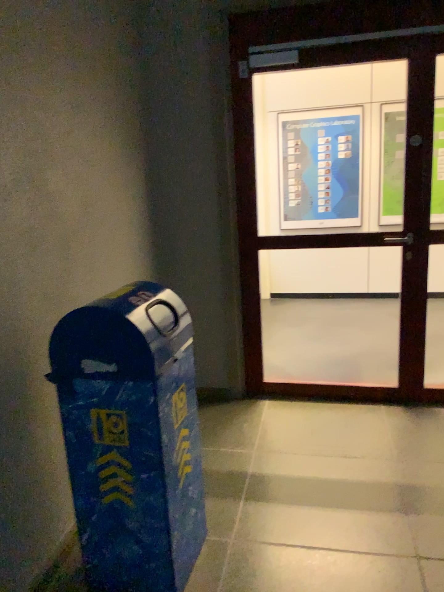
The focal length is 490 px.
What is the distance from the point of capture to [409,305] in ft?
9.58

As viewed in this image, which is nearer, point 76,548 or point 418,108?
point 76,548

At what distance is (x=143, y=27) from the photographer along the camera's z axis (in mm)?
2881

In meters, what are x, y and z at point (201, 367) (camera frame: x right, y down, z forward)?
(-0.13, 0.53, 3.33)

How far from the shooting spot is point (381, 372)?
369cm

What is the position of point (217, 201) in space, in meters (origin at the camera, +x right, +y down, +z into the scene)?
(-0.02, -0.55, 3.05)

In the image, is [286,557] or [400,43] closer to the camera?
[286,557]

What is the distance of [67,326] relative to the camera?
1.57m

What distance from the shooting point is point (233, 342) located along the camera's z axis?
3215 mm

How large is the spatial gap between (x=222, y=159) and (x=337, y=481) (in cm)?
190

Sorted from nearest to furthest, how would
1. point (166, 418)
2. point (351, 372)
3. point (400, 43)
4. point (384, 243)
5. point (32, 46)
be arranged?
point (166, 418) < point (32, 46) < point (400, 43) < point (384, 243) < point (351, 372)

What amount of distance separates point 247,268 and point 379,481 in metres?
1.44

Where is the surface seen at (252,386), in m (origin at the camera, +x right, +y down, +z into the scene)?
(0.21, 0.66, 3.33)

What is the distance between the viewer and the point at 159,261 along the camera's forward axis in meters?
3.24

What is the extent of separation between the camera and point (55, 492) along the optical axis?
1.94m

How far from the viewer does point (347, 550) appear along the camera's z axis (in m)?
1.94

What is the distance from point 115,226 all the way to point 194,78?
1057 millimetres

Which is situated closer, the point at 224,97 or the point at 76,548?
the point at 76,548

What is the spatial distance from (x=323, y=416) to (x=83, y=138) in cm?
210

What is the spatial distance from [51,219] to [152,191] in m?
1.23

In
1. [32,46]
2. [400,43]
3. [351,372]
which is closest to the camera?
[32,46]

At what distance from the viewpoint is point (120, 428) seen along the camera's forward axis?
161 centimetres

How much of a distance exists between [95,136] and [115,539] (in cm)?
174
